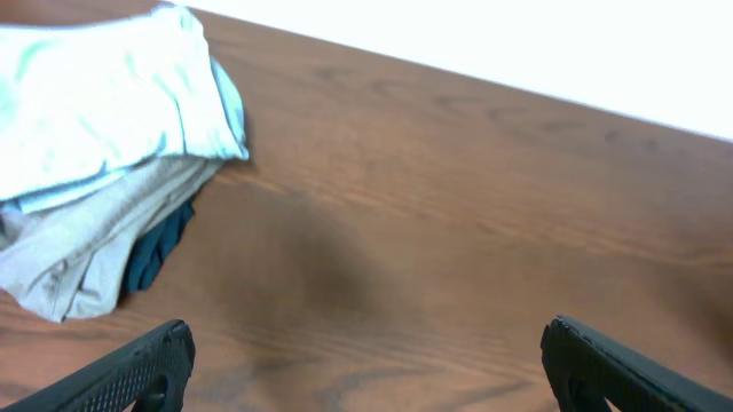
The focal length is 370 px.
> What would it take, sideways and vertically, for the arm to point at the cloth @ column 116, row 80?
A: left: 218 mm / down: 30 mm
B: right: 218 mm / down: 30 mm
C: left: 218 mm / up: 30 mm
D: right: 218 mm / up: 30 mm
C
> distance left right from fingers to the tan garment @ column 67, row 244?
A: left: 245 mm
B: right: 245 mm
A
